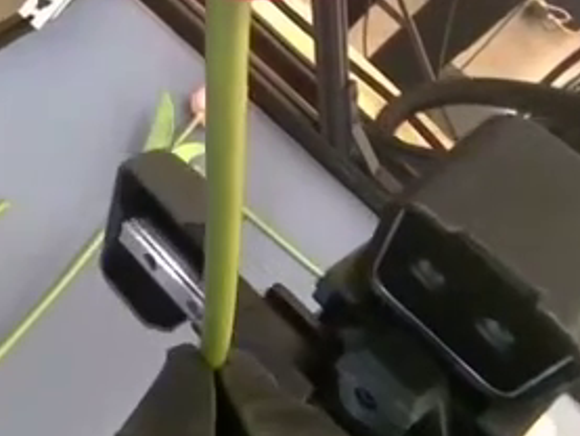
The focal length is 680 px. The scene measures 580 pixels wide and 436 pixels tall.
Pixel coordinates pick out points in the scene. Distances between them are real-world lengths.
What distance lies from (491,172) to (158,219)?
0.279 feet

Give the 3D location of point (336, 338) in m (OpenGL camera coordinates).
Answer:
(0.011, -0.031, -0.175)

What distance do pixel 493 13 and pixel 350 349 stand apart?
2.473 feet

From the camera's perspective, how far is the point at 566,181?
5.95 inches

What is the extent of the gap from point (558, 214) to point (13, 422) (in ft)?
0.892

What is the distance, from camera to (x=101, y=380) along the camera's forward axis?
35.6 centimetres

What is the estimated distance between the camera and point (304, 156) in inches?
22.43

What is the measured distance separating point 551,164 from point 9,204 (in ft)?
1.018

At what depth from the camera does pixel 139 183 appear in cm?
18.2

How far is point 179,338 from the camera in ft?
1.316

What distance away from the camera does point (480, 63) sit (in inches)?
35.21

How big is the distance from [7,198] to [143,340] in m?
0.117

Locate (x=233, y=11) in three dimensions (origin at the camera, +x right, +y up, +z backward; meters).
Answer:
(-0.007, 0.024, -0.082)

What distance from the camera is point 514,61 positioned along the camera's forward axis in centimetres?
89.3

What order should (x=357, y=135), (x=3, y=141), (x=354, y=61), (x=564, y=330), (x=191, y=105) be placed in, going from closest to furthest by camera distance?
1. (x=564, y=330)
2. (x=3, y=141)
3. (x=191, y=105)
4. (x=357, y=135)
5. (x=354, y=61)

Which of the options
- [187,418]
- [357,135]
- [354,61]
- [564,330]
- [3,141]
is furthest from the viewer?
[354,61]

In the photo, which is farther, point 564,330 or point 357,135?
point 357,135

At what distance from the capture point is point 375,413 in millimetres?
168

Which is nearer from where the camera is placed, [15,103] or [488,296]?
[488,296]

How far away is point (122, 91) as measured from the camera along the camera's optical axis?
0.481 metres

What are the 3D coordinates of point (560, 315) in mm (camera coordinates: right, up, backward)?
(49, -18, -136)

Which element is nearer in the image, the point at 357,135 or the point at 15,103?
the point at 15,103

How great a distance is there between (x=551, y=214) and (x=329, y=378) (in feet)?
0.206
